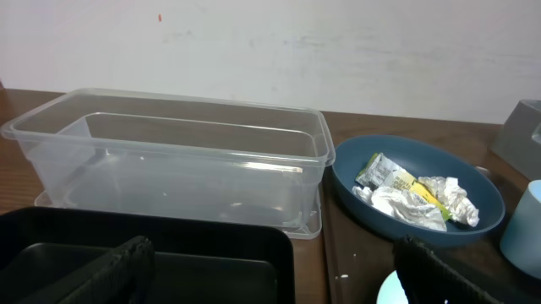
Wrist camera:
Lining the jaws up with the shallow black rectangular tray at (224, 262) requires a translation of 47 mm left and 145 mm down.
To center on the small pale blue cup, the arm must translate right.
The gripper's remaining advance to be level with the small pale blue cup is 144 mm.
The approach-axis offset between the TCP and the shallow black rectangular tray is 125 mm.
